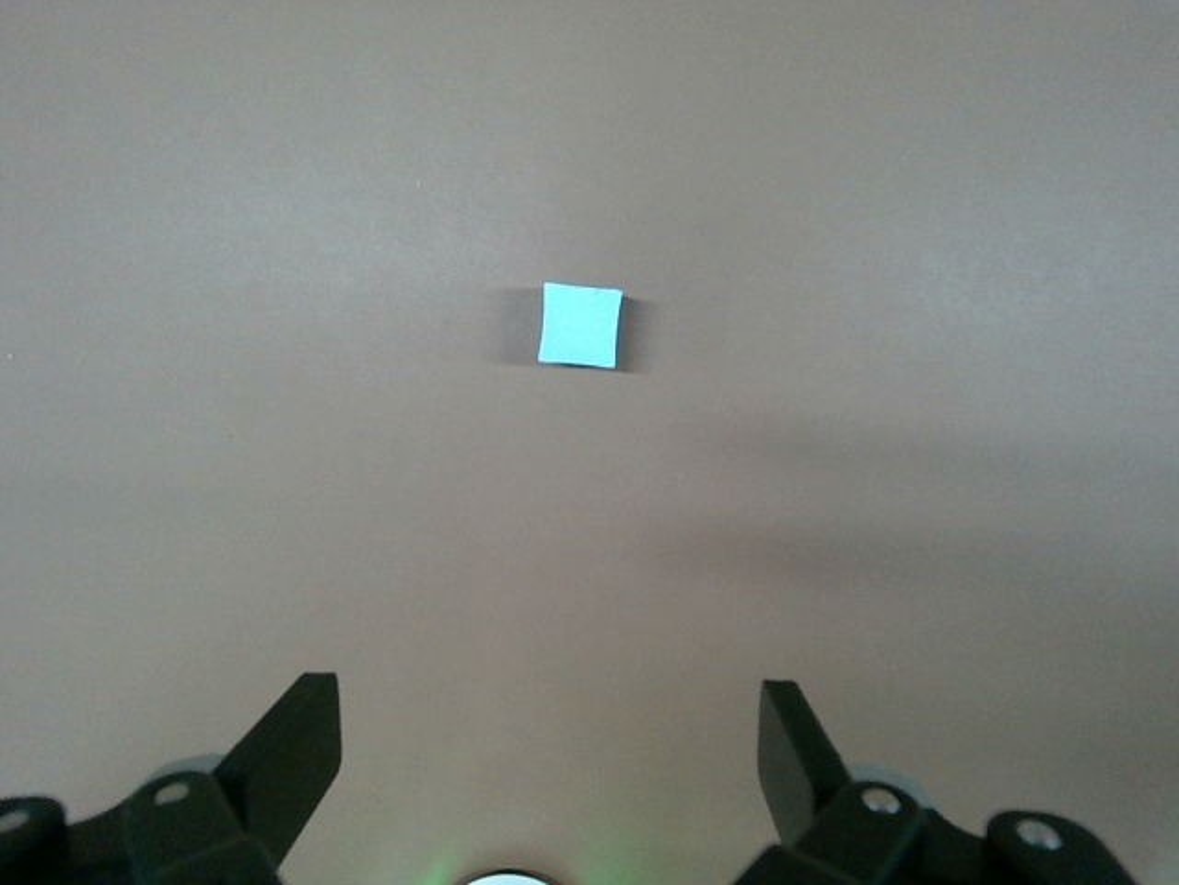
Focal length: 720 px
Query: Could you tell me whether the square-on blue block seen at (x=579, y=332) would fit into a gap 4 centimetres wide? Format: JSON
Result: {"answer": false}
Query: what depth is the square-on blue block seen at (x=579, y=332) at
(Unit: centimeters) Format: JSON
Result: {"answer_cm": 55.0}
